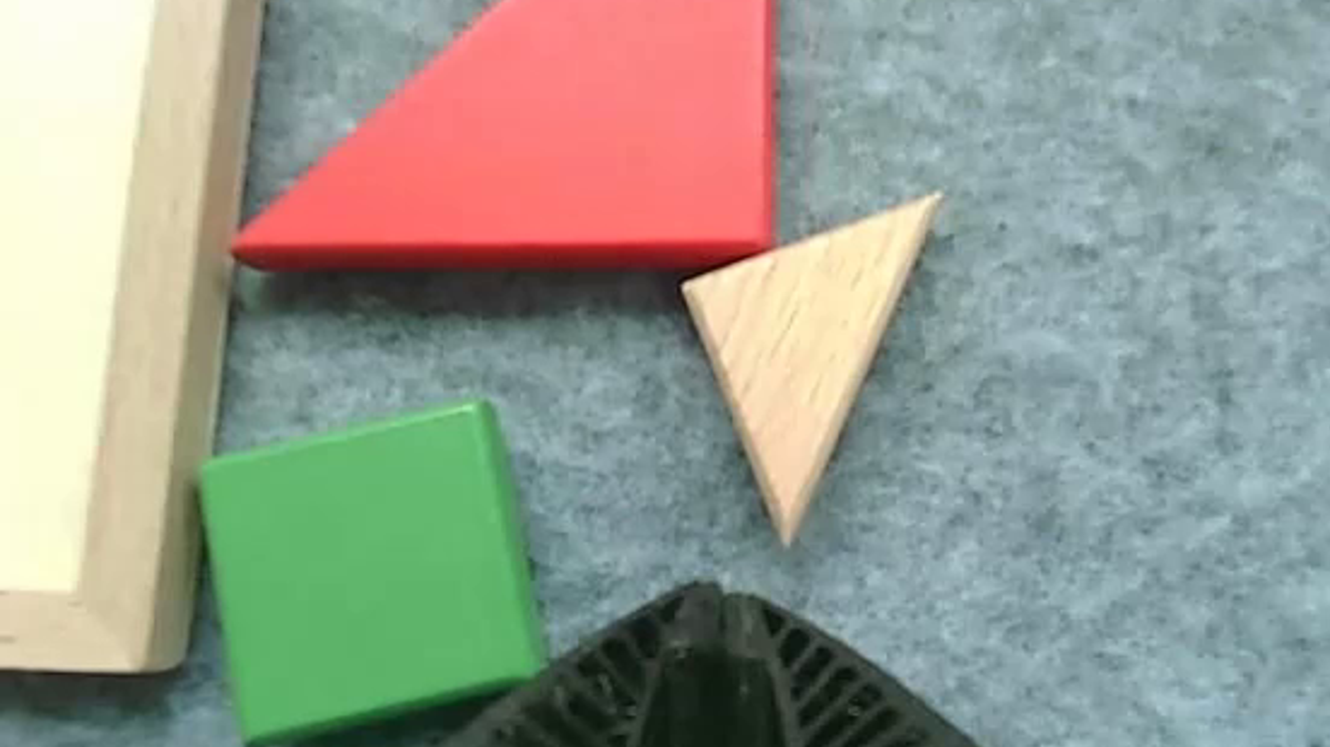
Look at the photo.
Q1. If the picture were mirrored top-to-bottom, would the red triangle at <591, 128> then sit nearer the top edge than the wooden triangle at <796, 316>?
A1. no

Q2. The arm must reach the green square, starting from the wooden triangle at <796, 316>; which direction across the image is that, right or left?
A2. left

Q3. A cursor meant for the wooden triangle at <796, 316> was placed on the green square by mistake. Which direction, as seen in this photo, corrects it: left or right?
A3. right

